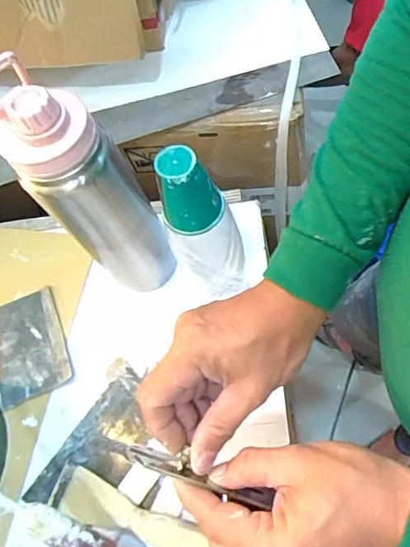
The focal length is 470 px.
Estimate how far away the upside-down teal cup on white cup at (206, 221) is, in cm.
42.4
